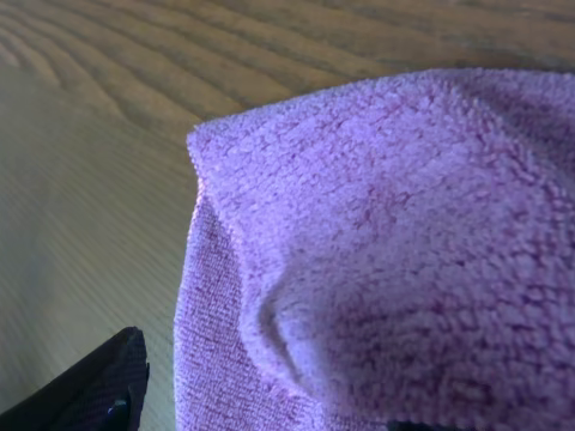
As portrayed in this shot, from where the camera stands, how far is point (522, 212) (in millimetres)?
84

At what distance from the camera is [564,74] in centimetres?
10.6

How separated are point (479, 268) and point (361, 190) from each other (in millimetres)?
40

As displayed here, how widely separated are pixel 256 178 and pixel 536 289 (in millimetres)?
87

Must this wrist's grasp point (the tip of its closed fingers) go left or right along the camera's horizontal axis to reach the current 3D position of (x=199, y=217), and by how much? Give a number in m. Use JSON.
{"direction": "left", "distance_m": 0.028}

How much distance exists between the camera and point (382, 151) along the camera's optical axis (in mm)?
113

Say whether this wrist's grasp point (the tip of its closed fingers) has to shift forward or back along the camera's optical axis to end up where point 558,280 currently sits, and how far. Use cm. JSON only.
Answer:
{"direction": "back", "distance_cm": 2.1}

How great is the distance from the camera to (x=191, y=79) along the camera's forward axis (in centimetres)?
17.4

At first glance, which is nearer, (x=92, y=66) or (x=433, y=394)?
(x=433, y=394)

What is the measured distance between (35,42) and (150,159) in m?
0.156

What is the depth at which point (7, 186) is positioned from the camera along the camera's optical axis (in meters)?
0.246

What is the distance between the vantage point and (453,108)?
0.106 metres

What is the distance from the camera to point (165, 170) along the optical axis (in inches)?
6.88

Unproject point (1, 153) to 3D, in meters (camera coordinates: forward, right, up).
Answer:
(0.255, -0.200, 0.043)

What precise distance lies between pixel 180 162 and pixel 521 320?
14.0 cm

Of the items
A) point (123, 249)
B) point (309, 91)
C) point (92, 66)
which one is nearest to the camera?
point (309, 91)

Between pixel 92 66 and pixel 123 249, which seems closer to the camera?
pixel 123 249

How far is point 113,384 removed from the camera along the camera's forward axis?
0.247 feet

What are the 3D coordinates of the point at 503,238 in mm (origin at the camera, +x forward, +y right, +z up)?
(82, 44, -5)

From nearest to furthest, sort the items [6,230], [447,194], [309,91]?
[447,194], [309,91], [6,230]

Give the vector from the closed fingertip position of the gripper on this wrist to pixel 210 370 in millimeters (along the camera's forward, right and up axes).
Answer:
(46, -21, -22)

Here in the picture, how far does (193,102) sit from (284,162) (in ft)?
0.218

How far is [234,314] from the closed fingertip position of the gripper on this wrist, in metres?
0.047

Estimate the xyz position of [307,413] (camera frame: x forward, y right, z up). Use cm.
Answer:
(12.5, 0.6, -6.3)

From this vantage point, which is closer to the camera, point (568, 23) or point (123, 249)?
point (568, 23)

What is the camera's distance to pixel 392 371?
8.3 centimetres

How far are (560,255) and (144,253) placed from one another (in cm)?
15.4
